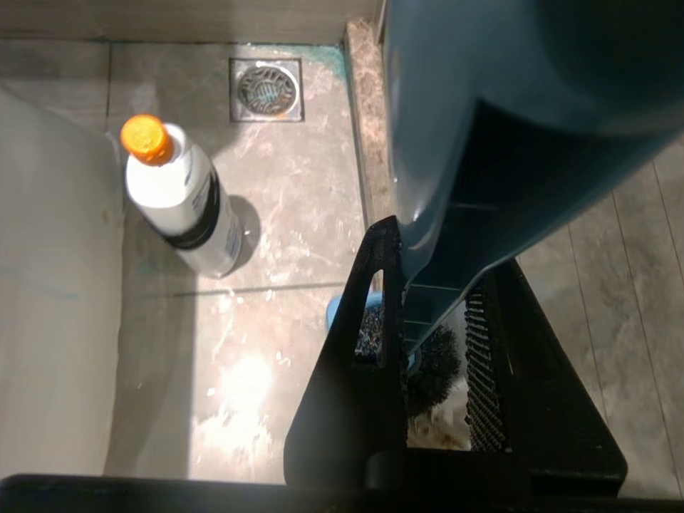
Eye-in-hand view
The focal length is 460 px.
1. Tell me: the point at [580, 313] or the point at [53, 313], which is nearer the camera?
The point at [53, 313]
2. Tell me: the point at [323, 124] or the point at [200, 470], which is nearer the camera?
The point at [200, 470]
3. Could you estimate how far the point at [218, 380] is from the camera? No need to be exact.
22 inches
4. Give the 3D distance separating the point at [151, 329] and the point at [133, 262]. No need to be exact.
3 inches
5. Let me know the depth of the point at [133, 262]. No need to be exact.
23 inches
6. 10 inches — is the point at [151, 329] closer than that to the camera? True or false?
False
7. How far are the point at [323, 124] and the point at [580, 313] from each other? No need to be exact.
17 inches
